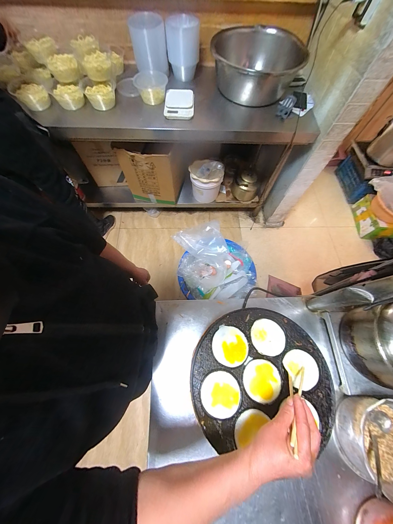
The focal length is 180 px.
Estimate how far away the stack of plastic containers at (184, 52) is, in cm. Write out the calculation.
Opposite edges: (183, 13), (183, 82)
Actual size ≈ 36.3 cm
Size in the image = 82 - 13 = 69 px
Depth = focal length * actual size / size in the image = 180 * 36.3 / 69 = 94.7 cm
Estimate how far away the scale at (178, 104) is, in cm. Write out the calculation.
Opposite edges: (178, 89), (178, 120)
Actual size ≈ 15.6 cm
Size in the image = 120 - 89 = 31 px
Depth = focal length * actual size / size in the image = 180 * 15.6 / 31 = 90.6 cm
